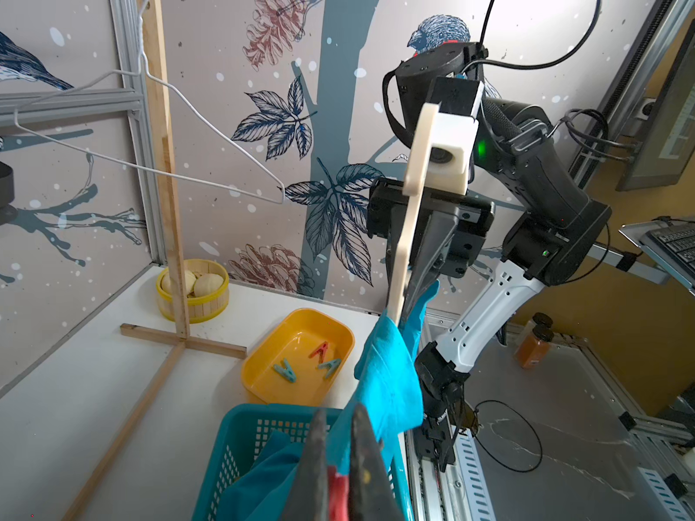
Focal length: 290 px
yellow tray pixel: 260,374
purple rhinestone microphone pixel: not visible
